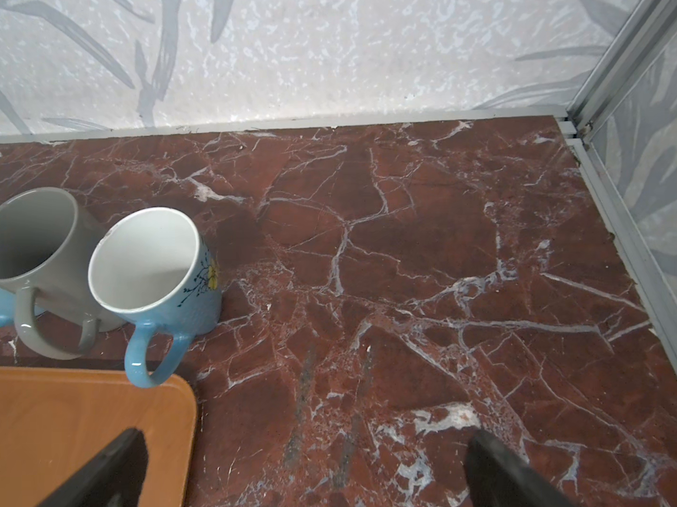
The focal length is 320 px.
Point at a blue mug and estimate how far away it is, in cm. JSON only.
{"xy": [153, 268], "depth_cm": 29.3}
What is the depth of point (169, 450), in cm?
26.6
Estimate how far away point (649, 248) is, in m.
0.361
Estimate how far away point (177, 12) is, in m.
0.368
